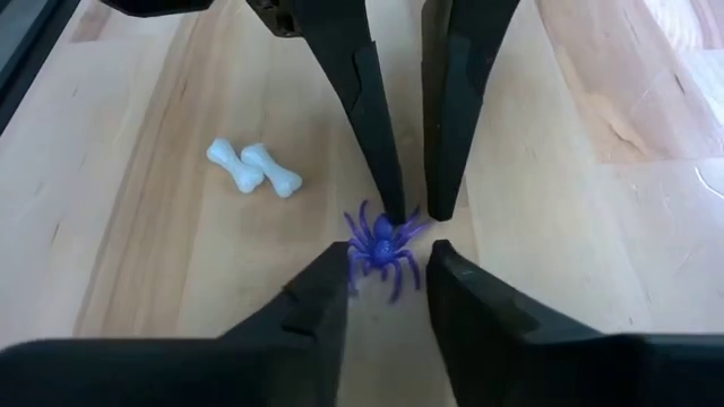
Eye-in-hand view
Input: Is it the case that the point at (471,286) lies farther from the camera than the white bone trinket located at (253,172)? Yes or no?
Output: No.
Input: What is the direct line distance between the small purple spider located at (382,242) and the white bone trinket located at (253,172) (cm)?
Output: Around 4.7 centimeters.
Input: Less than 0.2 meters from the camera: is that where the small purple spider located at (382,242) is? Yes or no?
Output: Yes.
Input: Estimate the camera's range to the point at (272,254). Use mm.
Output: Estimated at 106 millimeters.
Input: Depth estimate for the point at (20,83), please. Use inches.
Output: Roughly 6.1 inches.
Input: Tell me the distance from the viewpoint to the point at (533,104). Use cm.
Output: It's 12.5 centimeters away.
